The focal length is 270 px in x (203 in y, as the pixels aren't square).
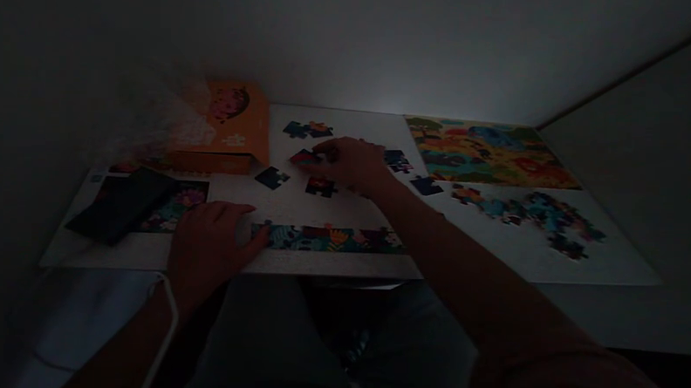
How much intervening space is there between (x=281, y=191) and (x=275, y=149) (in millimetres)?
111

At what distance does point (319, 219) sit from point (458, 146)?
0.382m

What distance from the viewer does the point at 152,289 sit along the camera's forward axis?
0.853 ft

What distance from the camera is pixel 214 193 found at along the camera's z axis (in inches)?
14.62

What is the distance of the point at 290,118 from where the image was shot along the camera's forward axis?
0.530 metres

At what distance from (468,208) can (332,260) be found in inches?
10.89

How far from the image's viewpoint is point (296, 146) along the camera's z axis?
482mm

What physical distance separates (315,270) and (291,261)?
0.036 metres

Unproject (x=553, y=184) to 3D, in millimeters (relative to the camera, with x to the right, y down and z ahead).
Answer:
(372, -22, 645)

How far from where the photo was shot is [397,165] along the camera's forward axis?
54.0 centimetres

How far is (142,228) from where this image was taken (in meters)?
0.296

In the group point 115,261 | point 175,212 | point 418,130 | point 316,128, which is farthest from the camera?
point 418,130

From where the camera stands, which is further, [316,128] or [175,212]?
[316,128]

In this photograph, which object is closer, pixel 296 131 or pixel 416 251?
pixel 416 251

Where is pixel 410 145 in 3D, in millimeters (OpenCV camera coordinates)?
(117, -125, 587)

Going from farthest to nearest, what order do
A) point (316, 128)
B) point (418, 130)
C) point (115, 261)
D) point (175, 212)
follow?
point (418, 130), point (316, 128), point (175, 212), point (115, 261)

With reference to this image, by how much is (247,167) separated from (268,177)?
4.0 centimetres

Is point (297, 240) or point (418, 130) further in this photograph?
point (418, 130)

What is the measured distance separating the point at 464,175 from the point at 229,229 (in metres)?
0.457

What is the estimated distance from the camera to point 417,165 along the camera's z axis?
1.825 feet

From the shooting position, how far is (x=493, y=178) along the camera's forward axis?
603mm

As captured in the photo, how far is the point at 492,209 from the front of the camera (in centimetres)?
54.7

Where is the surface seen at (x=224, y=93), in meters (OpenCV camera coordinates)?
(-0.198, -0.223, 0.417)
